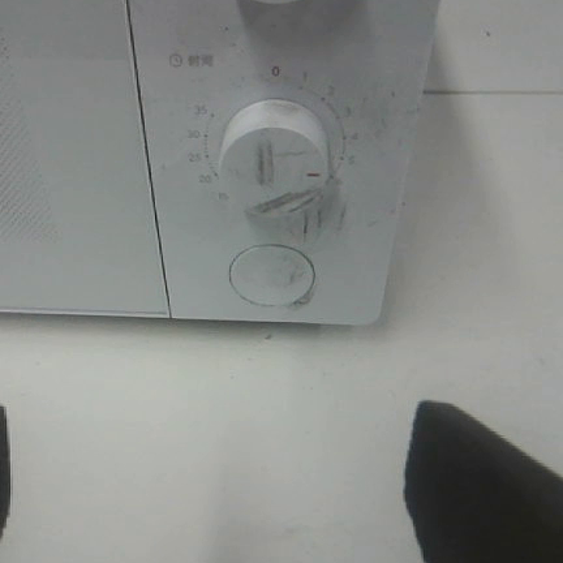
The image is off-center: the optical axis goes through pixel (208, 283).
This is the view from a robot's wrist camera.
Operator: Provide the 3D position vector of the round button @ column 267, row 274 in the camera's frame, axes x right, y up, z backward, in centimetres.
Robot: (2.5, 0.3, -27.0)
